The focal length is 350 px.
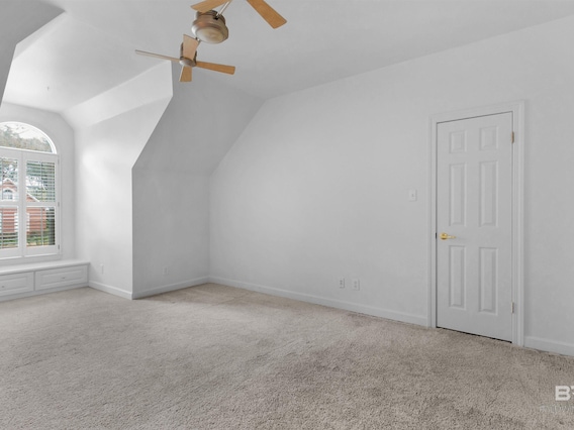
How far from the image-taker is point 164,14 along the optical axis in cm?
284

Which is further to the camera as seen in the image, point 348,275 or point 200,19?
point 348,275

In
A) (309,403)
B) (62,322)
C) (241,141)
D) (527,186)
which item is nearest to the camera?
(309,403)

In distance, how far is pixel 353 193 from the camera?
160 inches

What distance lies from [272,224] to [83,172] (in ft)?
10.5

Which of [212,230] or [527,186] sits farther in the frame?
[212,230]

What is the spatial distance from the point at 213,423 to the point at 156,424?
32cm

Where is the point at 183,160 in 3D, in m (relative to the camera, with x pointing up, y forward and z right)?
(0.78, 5.05, -1.49)

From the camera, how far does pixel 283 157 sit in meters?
4.74

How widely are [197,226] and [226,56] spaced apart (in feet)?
9.10

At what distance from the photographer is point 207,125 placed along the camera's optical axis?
474 cm

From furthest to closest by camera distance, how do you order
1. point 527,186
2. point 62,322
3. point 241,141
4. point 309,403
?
1. point 241,141
2. point 62,322
3. point 527,186
4. point 309,403

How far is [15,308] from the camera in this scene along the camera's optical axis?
433cm

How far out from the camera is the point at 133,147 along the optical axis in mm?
4606

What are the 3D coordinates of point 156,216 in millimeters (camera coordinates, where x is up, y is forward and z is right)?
(-22, 4956, -1839)

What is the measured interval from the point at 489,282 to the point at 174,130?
3979mm

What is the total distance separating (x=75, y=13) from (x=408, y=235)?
3623 millimetres

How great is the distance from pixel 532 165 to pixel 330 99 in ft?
7.43

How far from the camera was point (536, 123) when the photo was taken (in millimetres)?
2897

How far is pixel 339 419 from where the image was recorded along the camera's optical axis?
2.01m

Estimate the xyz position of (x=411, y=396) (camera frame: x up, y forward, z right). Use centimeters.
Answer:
(-118, 223, 81)

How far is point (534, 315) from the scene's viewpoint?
2923 millimetres

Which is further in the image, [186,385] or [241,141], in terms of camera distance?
[241,141]
